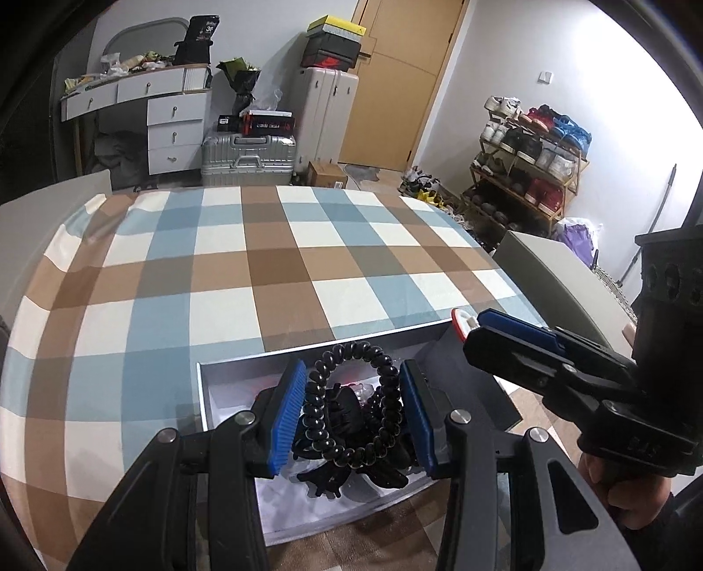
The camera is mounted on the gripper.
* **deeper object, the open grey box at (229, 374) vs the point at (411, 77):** The point at (411, 77)
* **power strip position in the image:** No power strip in this image
